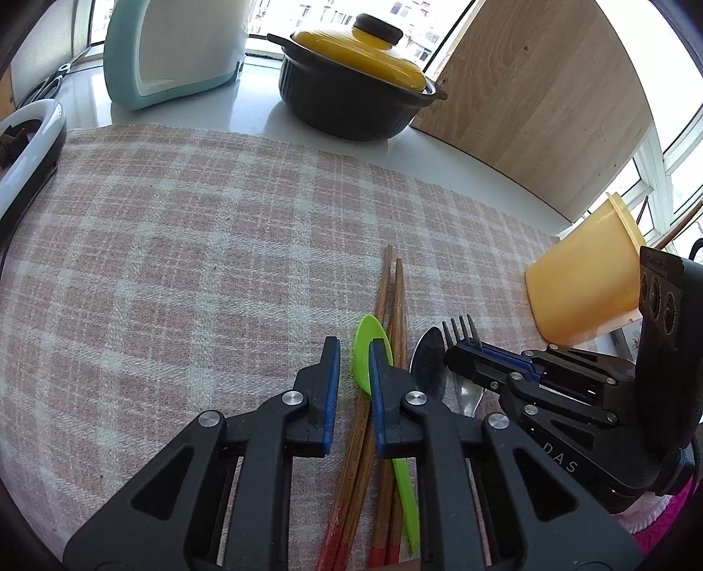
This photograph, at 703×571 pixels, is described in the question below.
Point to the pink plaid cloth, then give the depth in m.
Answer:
[197, 263], 0.128 m

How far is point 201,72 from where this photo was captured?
0.17 meters

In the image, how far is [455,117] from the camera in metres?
0.31

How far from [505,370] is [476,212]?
197 mm

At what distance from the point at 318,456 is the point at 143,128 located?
0.26 meters

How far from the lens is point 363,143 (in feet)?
0.82

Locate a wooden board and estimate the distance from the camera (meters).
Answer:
[540,100], 0.274 meters

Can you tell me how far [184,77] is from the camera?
0.535 ft

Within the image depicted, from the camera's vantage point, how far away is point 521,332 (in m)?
0.21

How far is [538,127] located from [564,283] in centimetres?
30.2

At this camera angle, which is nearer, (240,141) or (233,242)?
(233,242)

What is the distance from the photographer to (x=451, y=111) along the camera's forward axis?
30.5 centimetres

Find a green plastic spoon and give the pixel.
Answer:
(363, 345)

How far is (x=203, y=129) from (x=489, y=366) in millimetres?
268

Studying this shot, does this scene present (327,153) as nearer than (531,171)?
Yes

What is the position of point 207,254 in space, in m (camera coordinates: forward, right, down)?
(0.132, -0.079, -0.013)

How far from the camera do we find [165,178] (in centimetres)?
14.1

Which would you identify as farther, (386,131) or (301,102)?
(386,131)

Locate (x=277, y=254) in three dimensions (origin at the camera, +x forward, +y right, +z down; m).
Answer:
(0.150, -0.043, -0.013)

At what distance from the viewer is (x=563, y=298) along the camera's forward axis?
19.4 cm

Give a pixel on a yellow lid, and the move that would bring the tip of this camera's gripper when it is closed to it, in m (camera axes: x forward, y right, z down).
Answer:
(351, 51), offset (0.035, 0.000, -0.221)

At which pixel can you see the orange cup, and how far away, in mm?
[580,285], 177 mm
